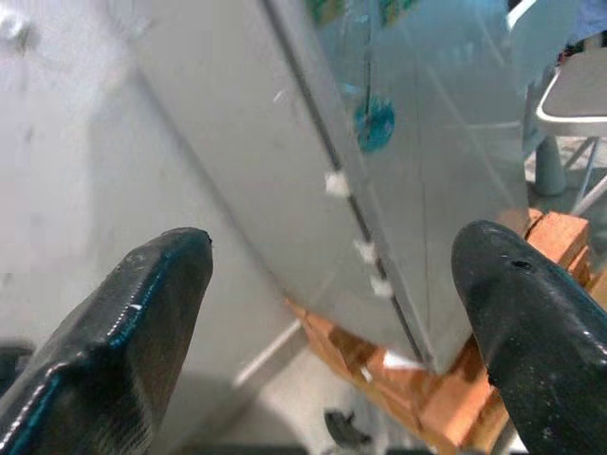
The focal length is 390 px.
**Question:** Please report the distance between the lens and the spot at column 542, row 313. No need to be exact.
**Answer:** 3 in

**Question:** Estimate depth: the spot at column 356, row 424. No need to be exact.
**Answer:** 35 in

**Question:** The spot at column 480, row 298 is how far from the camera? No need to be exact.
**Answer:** 3 in

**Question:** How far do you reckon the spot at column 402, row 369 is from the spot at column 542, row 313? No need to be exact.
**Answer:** 29 in

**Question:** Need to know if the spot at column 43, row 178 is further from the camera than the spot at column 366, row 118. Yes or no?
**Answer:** yes

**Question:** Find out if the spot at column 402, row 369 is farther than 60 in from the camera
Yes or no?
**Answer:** no

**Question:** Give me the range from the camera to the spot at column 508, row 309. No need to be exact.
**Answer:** 3 in

